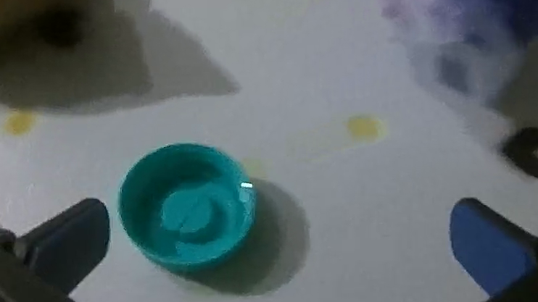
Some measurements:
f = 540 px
Q: Is the lid small enough across to fit a 7cm opening? Write 1 for yes and 0 for no.
A: 1
Q: How far into the scene is the lid, counting from the camera in centimeters?
A: 20.4cm.
